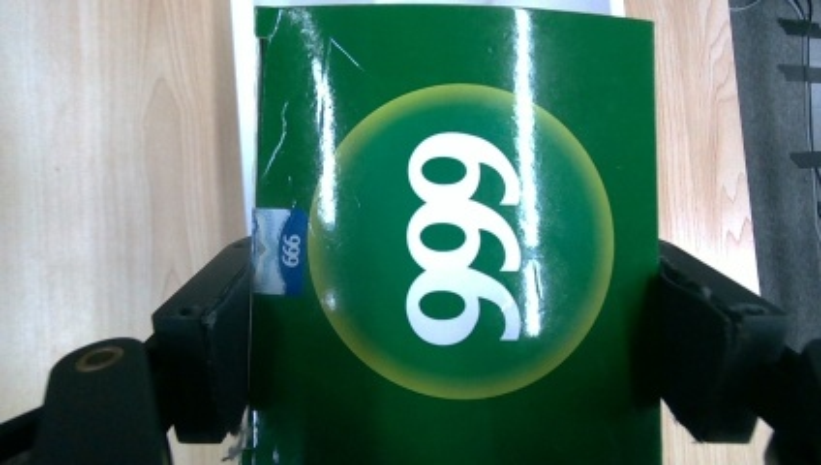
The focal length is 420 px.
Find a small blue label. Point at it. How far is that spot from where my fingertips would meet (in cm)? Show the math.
Where the fingertips would meet: pixel (443, 256), depth ≈ 11.2 cm
Small blue label: pixel (281, 225), depth ≈ 7.6 cm
Ahead = object depth - fingertip depth = 7.6 - 11.2 = -3.6 cm
Right of the fingertips ≈ -3.2 cm
Down from the fingertips ≈ -0.8 cm
Straight-line distance = √(ahead² + right² + down²) = √((-3.6)² + (-3.2)² + (-0.8)²) = 4.9 cm
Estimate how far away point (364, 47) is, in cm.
7.7
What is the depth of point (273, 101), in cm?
7.6
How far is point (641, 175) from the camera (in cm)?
7.9
